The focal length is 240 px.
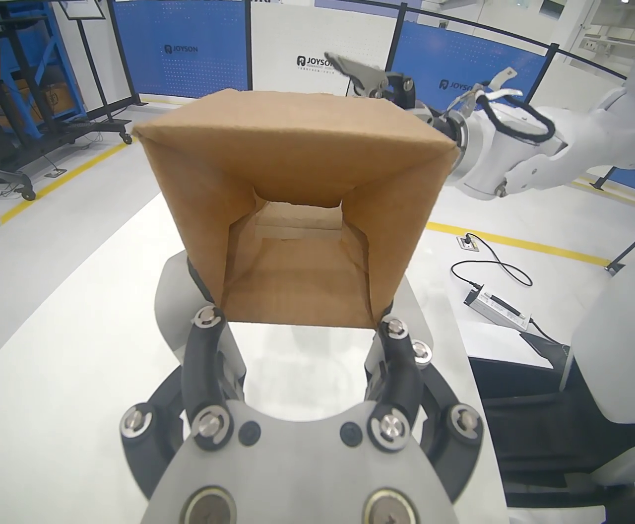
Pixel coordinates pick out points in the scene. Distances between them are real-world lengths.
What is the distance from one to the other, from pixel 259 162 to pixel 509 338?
2.877 feet

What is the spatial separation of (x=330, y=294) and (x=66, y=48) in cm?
348.4

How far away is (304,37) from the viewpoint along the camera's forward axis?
7.230 feet

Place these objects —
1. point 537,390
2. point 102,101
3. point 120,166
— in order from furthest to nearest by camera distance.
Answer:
1. point 102,101
2. point 120,166
3. point 537,390

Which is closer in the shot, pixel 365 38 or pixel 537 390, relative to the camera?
pixel 537 390

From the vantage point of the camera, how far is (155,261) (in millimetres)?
376

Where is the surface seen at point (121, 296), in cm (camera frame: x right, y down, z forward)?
(-25.5, 4.2, 32.3)

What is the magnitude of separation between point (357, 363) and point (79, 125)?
2.845 meters

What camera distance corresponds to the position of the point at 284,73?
2455 mm

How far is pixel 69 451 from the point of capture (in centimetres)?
19.7

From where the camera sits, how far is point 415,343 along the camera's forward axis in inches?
3.55

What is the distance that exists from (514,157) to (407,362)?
285 mm

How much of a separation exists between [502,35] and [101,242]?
3.663 meters

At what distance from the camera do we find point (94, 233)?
1.246 meters

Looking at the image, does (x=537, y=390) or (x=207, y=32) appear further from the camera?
(x=207, y=32)

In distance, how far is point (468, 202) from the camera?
6.298 feet

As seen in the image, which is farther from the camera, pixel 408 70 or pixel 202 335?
pixel 408 70

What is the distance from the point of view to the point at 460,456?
6.3 cm

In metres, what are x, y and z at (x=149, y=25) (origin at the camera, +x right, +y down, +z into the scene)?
(-1.637, -2.567, 2.267)

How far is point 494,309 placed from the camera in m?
1.086

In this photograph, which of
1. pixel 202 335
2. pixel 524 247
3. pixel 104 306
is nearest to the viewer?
pixel 202 335

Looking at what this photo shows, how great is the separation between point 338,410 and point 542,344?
0.772 meters

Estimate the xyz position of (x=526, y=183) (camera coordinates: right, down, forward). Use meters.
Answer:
(0.257, -0.096, 0.258)
